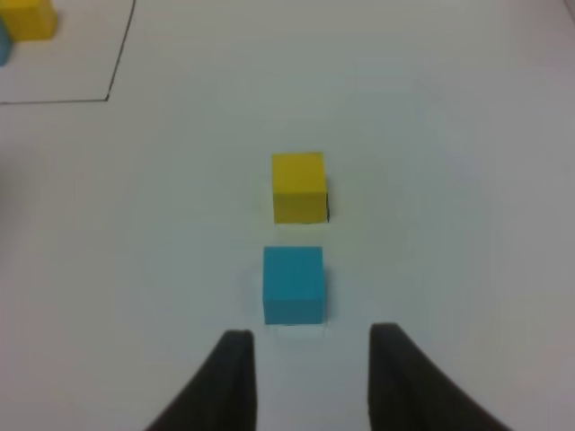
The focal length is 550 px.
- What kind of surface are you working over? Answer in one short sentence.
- It is a smooth, pale surface with thin dark lines near one corner.
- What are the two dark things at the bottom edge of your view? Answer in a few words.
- My gripper's fingers
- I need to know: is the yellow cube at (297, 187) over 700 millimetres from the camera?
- no
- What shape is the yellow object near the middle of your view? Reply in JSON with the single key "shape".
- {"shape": "rectangular block"}
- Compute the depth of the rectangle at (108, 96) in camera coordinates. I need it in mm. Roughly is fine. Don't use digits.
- five hundred thirty-one millimetres
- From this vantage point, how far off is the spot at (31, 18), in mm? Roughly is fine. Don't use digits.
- five hundred fifty-seven millimetres
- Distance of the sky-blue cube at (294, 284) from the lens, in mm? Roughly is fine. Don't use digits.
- three hundred sixty-four millimetres
